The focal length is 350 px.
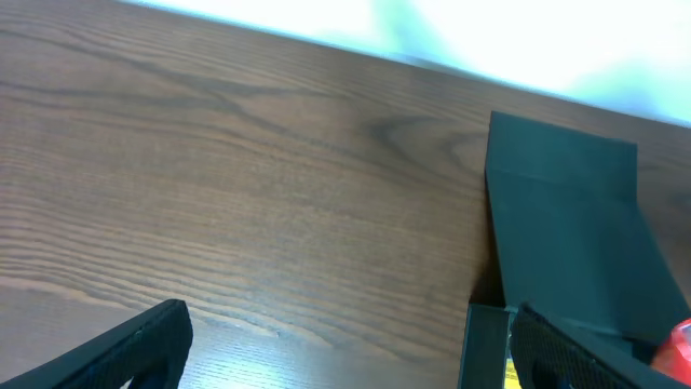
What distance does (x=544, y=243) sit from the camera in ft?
1.226

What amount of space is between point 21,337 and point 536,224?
1.810 feet

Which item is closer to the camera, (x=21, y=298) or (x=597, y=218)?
(x=21, y=298)

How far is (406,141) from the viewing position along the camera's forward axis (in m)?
0.433

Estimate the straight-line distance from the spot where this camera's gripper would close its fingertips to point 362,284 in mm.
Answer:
303

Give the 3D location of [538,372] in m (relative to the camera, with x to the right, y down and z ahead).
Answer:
(0.045, 0.042, 0.082)

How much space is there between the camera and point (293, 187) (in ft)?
1.338

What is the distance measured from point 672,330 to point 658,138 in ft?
0.877

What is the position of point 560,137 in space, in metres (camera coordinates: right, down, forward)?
(0.276, -0.074, 0.452)

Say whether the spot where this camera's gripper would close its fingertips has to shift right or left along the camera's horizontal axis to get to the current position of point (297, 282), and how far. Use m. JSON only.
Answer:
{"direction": "left", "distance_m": 0.055}

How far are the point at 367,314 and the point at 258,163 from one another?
212 millimetres

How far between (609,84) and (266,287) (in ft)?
1.597

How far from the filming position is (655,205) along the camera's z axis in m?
0.444

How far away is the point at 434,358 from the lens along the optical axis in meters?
0.381

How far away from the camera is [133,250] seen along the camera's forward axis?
1.236 ft

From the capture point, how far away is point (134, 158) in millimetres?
398

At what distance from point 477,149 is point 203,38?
14.65 inches

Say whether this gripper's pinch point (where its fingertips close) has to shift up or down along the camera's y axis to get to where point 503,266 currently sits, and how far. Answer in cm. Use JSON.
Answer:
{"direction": "down", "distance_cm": 3.7}

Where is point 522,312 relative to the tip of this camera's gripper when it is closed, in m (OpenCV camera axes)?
(0.046, -0.003, -0.004)

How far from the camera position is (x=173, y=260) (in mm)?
378

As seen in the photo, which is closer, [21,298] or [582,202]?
[21,298]

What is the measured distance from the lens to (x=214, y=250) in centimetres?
38.4

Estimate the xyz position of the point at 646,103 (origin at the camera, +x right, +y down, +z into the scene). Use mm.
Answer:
(392, -121, 457)

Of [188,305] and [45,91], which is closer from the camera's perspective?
[188,305]

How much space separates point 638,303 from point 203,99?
521 mm
